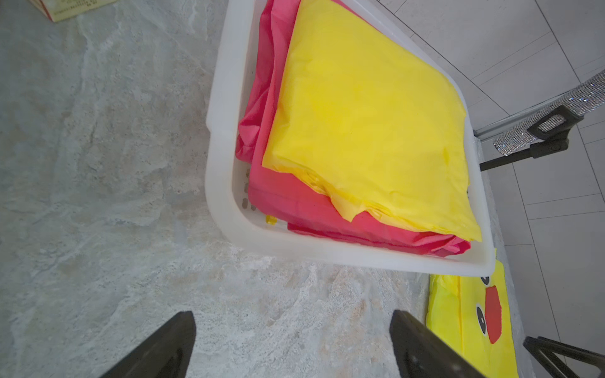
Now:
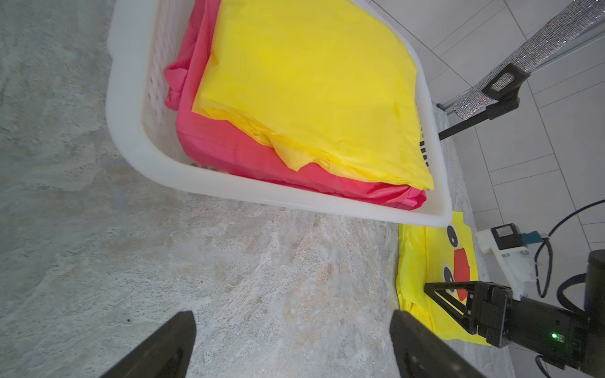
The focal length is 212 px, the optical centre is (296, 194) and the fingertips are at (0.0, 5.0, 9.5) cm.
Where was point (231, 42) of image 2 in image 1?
[299, 100]
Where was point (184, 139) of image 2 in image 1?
[255, 193]
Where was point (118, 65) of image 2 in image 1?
[215, 139]
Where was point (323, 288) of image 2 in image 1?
[356, 324]
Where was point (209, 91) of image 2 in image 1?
[280, 148]
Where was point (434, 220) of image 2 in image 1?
[474, 270]
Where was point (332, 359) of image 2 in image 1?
out of view
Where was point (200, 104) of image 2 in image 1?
[271, 161]
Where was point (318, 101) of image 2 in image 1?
[373, 152]
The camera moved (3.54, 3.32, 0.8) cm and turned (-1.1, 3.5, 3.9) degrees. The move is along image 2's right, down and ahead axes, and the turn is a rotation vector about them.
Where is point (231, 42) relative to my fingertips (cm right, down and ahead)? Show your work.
Same point in image 1: (299, 100)
Lens distortion: small
With the camera's turn undone = (299, 100) rotated by (1.1, -3.5, -3.9) degrees = (279, 95)
Shift in y = 95 - 42 = 53 px
Pixels from centre = 95 - 194 = -99 px
Depth = (focal length * move down - pixels from centre * move ahead) / shift = (212 * 3.32 - (-99) * 0.8) / 53 = (703.84 - (-79.2)) / 53 = 783.04 / 53 = 14.8 cm
Right of the camera ≈ -4.6 cm
Down from the camera ≈ -10.0 cm
Offset = (right, down, depth) - fingertips = (-4.6, -10.0, 14.8) - (0.0, 5.0, 9.5) = (-4.6, -15.0, 5.3) cm
Between the fingers? no
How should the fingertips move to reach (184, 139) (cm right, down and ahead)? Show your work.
Same point in image 1: (255, 193)
Lens distortion: small
With the camera's turn undone = (255, 193) rotated by (1.1, -3.5, -3.9) degrees = (241, 192)
Shift in x = 241 - 184 = 57 px
Pixels from centre = 241 - 296 = -55 px
Depth = (focal length * move right - pixels from centre * move ahead) / shift = (212 * 3.54 - (-55) * 0.8) / 57 = (750.48 - (-44)) / 57 = 794.48 / 57 = 13.9 cm
Right of the camera = (x - centre x) * depth / focal length = (184 - 296) * 13.9 / 212 = -7.3 cm
Down from the camera = (y - centre y) * depth / focal length = (139 - 194) * 13.9 / 212 = -3.6 cm
Offset = (right, down, depth) - fingertips = (-7.3, -3.6, 13.9) - (0.0, 5.0, 9.5) = (-7.3, -8.6, 4.4) cm
Between the fingers? no
